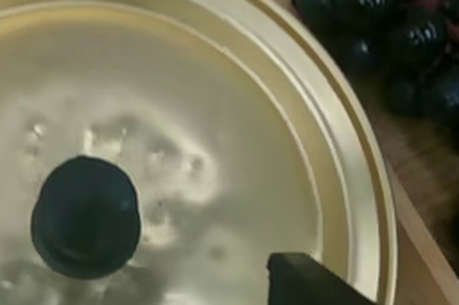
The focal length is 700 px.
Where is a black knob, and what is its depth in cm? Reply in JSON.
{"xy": [85, 219], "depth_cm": 15.8}
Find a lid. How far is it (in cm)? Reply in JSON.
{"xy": [63, 139], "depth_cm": 19.1}
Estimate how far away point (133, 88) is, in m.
0.199
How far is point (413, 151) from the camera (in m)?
0.275
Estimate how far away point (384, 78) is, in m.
0.262
